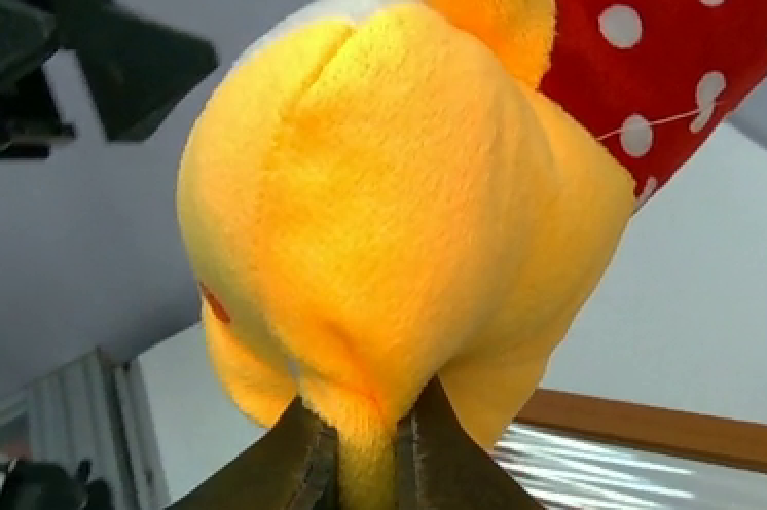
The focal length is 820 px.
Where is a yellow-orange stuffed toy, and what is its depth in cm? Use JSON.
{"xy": [406, 216], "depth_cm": 11.1}
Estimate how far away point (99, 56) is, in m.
0.362
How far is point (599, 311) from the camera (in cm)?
75.7
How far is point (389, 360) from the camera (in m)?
0.111
